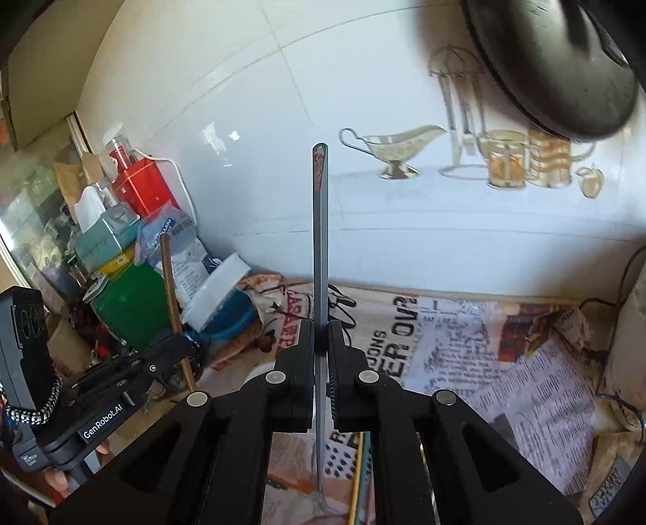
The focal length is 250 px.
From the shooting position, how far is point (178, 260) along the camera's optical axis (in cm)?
44.5

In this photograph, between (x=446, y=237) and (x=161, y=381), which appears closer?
(x=446, y=237)

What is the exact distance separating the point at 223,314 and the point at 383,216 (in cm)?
37.7

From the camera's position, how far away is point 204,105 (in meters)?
0.32

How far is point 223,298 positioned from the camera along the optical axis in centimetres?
42.9

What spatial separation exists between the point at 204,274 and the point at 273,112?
344 millimetres

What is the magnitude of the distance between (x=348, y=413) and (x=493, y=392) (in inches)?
13.62

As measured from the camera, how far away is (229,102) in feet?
1.00

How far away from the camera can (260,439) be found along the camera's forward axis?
5.1cm

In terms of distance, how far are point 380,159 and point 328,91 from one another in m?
0.11

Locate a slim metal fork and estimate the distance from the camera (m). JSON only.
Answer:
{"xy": [320, 242], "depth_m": 0.109}

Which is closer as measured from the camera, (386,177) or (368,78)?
(368,78)

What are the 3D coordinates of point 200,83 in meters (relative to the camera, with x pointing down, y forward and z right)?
(-0.296, 0.291, -0.187)

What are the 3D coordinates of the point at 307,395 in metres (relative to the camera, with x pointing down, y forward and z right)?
(0.040, 0.071, -0.003)

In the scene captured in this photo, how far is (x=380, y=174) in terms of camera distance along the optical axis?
11.88 inches

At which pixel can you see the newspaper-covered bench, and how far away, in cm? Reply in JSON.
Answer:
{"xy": [505, 364], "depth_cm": 28.2}

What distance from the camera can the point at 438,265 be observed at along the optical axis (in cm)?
35.7

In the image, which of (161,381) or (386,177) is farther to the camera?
(161,381)

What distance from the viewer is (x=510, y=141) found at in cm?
18.9
